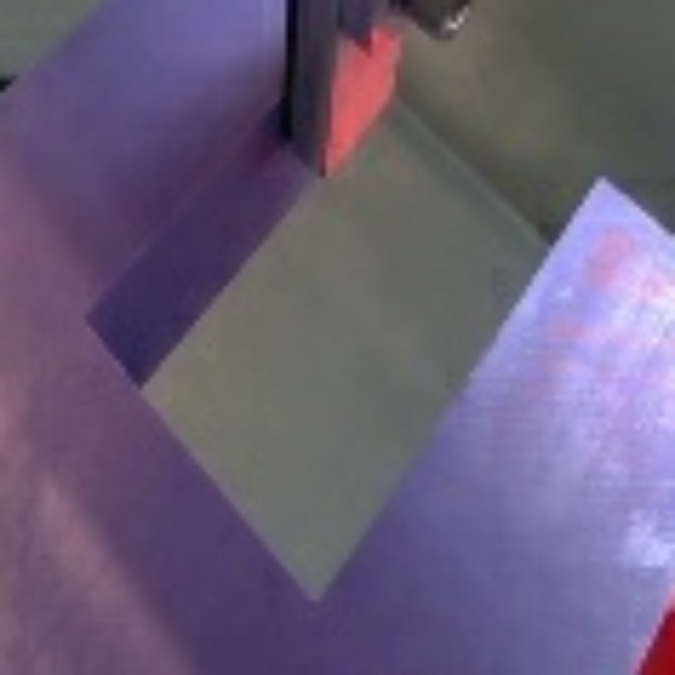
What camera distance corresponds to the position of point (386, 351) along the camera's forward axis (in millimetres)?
365

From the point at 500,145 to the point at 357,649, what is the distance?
1.409ft

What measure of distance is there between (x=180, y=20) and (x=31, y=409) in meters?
0.07

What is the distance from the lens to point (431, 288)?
0.42 metres

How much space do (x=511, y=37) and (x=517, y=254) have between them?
106 mm

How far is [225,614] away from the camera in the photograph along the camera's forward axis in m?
0.14

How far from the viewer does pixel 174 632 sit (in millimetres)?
143

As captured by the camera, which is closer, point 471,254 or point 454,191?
point 471,254

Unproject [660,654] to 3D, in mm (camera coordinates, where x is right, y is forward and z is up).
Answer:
(81, 248, -60)

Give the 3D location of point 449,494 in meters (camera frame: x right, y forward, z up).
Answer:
(0.018, 0.157, -0.019)

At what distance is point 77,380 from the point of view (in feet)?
0.51

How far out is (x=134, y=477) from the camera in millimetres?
151

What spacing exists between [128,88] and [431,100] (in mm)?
397

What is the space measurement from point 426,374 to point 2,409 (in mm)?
239

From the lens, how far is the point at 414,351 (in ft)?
1.24

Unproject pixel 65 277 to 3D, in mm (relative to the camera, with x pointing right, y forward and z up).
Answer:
(-51, 163, 8)

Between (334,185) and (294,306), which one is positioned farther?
(334,185)

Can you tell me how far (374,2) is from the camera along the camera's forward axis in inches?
6.61

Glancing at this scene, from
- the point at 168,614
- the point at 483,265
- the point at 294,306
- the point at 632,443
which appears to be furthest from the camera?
the point at 483,265

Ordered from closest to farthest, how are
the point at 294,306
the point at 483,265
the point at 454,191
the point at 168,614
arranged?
the point at 168,614 < the point at 294,306 < the point at 483,265 < the point at 454,191

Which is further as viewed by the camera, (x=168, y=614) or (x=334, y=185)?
(x=334, y=185)

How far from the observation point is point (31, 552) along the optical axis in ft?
0.47

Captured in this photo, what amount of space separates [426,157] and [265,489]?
0.961 ft
